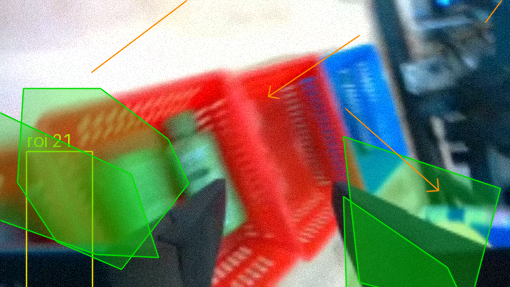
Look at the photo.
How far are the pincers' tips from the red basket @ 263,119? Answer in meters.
0.185 m
